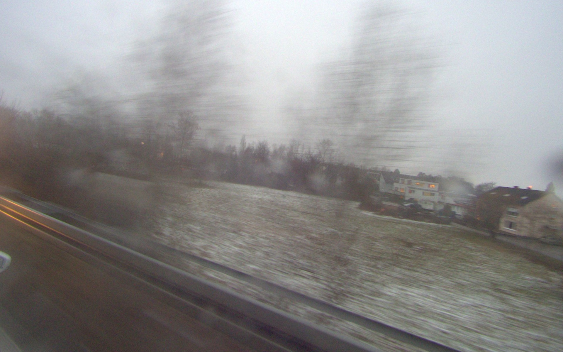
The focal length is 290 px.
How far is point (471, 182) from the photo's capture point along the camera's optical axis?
24.7 feet

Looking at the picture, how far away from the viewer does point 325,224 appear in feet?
30.1

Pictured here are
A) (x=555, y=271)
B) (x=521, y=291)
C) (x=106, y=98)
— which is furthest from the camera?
(x=555, y=271)

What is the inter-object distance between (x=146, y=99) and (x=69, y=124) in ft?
15.5

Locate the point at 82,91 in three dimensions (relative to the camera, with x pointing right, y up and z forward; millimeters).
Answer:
(-7832, 3479, 11314)

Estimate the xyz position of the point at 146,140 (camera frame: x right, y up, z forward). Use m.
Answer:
(-3.86, 1.18, 8.21)

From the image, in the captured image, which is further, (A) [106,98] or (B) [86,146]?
(A) [106,98]

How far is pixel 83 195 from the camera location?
38.6 feet

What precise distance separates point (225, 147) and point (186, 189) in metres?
1.94

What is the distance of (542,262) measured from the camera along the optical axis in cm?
3937

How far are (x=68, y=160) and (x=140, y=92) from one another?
20.9 ft

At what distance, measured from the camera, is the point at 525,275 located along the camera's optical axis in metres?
31.1

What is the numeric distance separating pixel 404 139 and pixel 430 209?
2.32 meters

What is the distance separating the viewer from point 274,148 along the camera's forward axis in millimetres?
7977

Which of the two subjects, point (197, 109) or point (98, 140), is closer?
point (197, 109)

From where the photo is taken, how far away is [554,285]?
29056 millimetres

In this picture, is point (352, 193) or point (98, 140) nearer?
point (352, 193)

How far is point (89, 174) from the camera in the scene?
33.1ft

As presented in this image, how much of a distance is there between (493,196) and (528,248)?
392 inches

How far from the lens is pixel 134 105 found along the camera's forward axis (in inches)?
333

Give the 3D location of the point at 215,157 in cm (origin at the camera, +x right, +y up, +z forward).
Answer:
(-179, 68, 767)

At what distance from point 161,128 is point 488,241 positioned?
59.2 m

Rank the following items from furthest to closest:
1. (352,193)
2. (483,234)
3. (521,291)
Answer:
(483,234) > (521,291) > (352,193)
